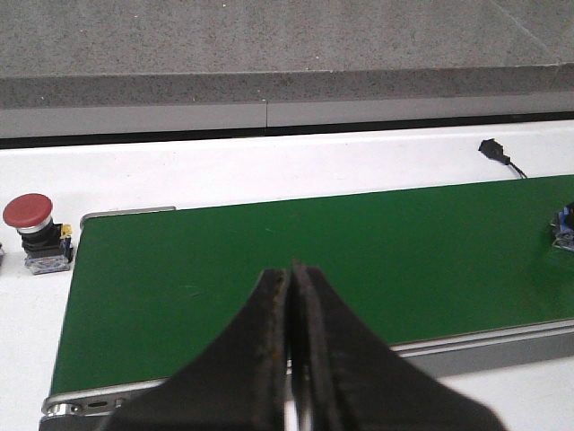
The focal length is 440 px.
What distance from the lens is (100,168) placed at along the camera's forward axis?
1.710 feet

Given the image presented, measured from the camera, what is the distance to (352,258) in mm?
363

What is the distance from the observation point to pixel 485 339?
0.321m

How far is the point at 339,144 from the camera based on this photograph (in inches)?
22.80

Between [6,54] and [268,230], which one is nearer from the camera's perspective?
[268,230]

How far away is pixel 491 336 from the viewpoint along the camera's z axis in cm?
32.0

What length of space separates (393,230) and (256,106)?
25.7 cm

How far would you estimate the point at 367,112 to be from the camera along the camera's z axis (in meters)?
0.591

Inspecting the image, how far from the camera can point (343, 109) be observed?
22.85 inches

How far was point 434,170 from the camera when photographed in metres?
0.550

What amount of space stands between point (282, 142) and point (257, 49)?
119mm

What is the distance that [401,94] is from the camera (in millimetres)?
565

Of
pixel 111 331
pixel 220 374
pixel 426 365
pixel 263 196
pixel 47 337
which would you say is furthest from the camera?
pixel 263 196

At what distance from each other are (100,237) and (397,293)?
24.5cm

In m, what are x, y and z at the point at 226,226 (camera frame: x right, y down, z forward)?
(-0.053, 0.027, 0.380)

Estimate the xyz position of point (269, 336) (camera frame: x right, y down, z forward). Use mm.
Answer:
(-3, 25, 78)

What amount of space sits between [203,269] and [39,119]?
326 millimetres

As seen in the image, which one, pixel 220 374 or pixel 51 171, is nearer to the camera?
pixel 220 374

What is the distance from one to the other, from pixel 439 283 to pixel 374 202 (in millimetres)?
96

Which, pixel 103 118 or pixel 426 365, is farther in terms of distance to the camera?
pixel 103 118

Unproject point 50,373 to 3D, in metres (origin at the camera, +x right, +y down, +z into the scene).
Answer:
(-0.188, 0.141, 0.352)

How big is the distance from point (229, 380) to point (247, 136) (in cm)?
53.4

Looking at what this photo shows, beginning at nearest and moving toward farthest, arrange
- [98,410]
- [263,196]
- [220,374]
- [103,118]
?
[220,374], [98,410], [263,196], [103,118]
